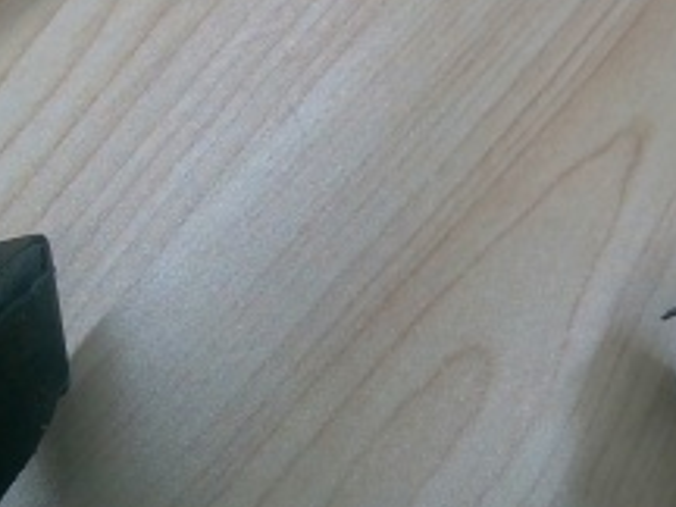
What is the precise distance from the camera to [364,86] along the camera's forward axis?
0.119 m

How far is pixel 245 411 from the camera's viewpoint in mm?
95

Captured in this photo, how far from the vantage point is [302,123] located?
11.6cm

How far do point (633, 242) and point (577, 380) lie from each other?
0.99 inches

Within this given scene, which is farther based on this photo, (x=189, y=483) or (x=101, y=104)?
(x=101, y=104)

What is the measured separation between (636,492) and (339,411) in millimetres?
42

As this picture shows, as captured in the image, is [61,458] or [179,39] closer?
[61,458]

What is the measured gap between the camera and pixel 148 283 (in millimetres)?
103

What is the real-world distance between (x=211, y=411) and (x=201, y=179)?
0.038 metres

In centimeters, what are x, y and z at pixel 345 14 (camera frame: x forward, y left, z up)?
(12.6, -0.1, 4.4)

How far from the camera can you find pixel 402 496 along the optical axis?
9.0cm

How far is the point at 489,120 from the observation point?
11.7cm

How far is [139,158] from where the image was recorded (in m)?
0.112

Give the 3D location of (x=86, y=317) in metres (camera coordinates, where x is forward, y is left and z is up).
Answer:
(0.100, 0.038, -0.010)

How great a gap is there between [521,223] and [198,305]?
0.170 ft

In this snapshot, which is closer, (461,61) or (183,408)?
(183,408)

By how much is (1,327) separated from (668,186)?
0.329 ft

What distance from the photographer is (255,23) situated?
0.125 meters

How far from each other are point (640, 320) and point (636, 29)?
0.057m

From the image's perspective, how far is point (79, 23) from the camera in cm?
12.4

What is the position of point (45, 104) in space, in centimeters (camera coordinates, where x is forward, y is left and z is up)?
(11.6, 5.0, 2.5)
